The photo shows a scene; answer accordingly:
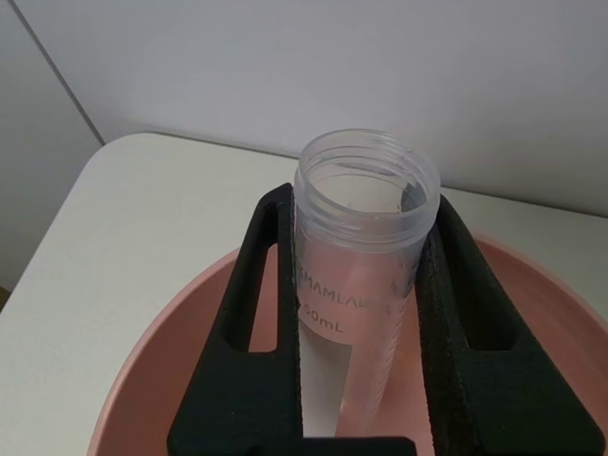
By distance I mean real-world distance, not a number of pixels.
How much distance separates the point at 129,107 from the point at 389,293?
0.196 meters

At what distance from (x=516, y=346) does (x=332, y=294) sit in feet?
0.146

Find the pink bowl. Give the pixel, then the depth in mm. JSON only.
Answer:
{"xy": [156, 372], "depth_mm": 147}

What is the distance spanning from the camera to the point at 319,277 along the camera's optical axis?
11.2cm

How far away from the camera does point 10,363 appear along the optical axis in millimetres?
227

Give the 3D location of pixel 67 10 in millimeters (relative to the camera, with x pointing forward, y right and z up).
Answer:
(203, -98, 91)

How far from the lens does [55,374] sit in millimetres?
224

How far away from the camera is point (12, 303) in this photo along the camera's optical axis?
0.238 meters

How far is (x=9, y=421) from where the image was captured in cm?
21.6

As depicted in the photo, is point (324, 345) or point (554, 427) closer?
point (554, 427)

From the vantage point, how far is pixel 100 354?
0.227 meters

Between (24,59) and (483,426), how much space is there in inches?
10.24

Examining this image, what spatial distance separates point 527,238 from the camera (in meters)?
0.233

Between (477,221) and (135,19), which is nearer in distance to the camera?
(135,19)

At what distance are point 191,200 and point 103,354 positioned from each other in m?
0.084

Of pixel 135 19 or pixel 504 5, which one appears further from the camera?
pixel 135 19

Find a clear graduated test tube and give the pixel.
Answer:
[361,250]

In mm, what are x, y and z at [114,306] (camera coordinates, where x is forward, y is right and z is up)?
(236, -90, -37)

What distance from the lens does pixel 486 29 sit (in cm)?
16.3
